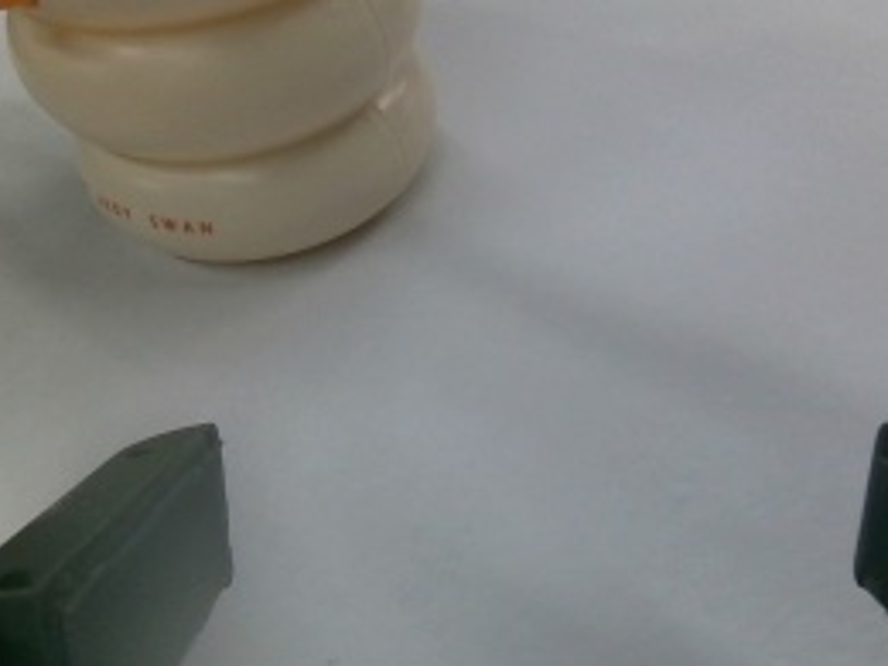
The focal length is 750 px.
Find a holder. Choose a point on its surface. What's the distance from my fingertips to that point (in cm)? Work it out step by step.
Where the fingertips would meet: pixel (535, 452), depth: about 11.2 cm
Holder: pixel (220, 128), depth: about 16.6 cm
Ahead = object depth - fingertip depth = 16.6 - 11.2 = 5.4 cm
Right of the fingertips: about -6.6 cm
Down from the fingertips: about -6.9 cm
Distance = sqrt(ahead^2 + right^2 + down^2) = sqrt(5.4^2 + (-6.6)^2 + (-6.9)^2) = 11.0 cm
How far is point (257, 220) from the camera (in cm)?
18.4
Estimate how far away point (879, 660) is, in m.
0.128
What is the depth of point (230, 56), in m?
0.157
